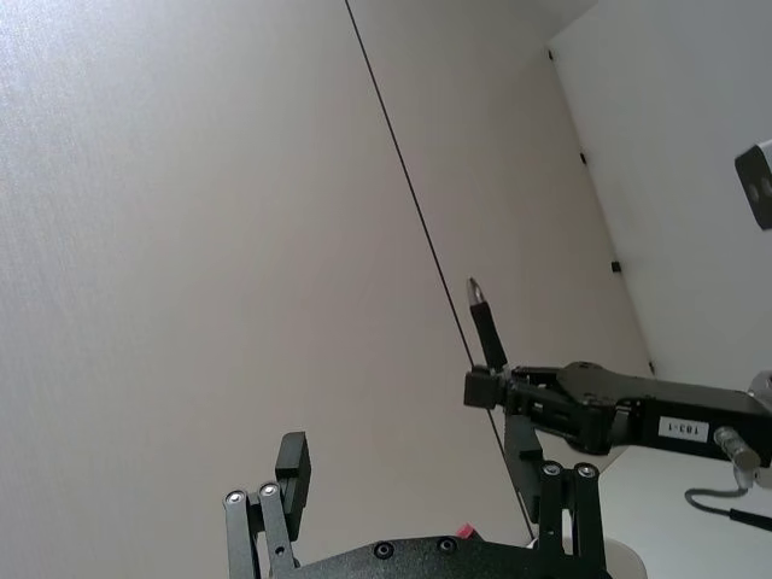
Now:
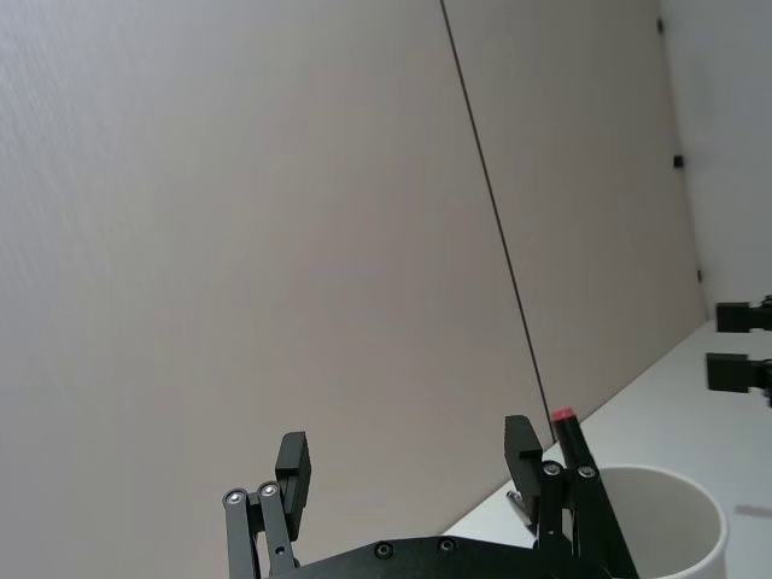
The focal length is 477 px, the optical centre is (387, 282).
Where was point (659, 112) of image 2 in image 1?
[592, 226]
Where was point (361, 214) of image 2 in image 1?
[335, 327]
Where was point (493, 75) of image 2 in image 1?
[445, 204]
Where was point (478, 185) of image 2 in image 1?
[438, 296]
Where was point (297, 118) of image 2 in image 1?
[278, 248]
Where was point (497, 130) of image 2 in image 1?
[452, 249]
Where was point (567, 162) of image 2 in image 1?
[516, 272]
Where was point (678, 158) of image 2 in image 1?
[615, 264]
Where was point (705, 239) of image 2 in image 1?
[650, 334]
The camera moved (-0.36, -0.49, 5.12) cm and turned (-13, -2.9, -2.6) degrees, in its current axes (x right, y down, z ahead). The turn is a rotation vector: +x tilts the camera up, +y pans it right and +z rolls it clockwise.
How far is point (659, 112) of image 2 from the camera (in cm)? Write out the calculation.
In image 1: (592, 226)
Lens distortion: small
Corrected for the turn = (592, 226) rotated by (13, 2.9, 2.6) degrees = (638, 119)
Disparity in x = 638 - 659 = -21 px
Pixels from centre = 638 - 387 = 251 px
Depth = (focal length * move right - pixels from centre * move ahead) / disparity = (477 * (-0.36) - 251 * 5.12) / (-21) = (-171.72 - 1285.12) / (-21) = -1456.84 / (-21) = 69.4 cm
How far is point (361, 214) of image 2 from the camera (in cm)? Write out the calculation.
In image 1: (335, 327)
Lens distortion: small
Corrected for the turn = (335, 327) rotated by (13, 2.9, 2.6) degrees = (360, 216)
Disparity in y = 216 - 214 = 2 px, too small to triangulate
Depth ≈ 40.0 cm
